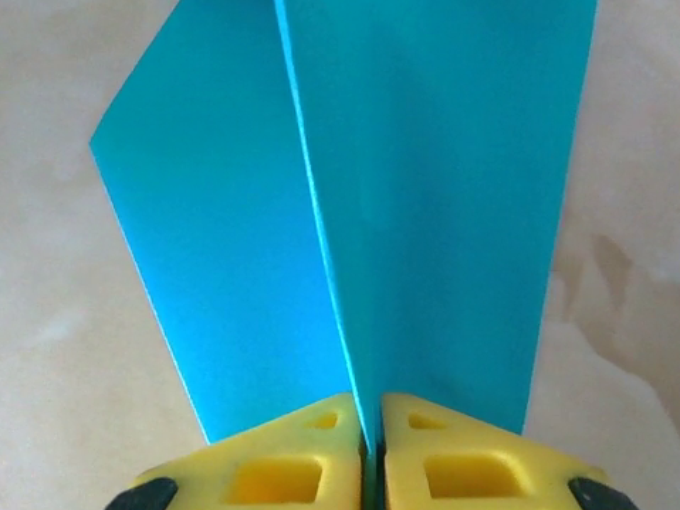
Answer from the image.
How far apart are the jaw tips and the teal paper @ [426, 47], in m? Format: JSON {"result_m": 0.08}
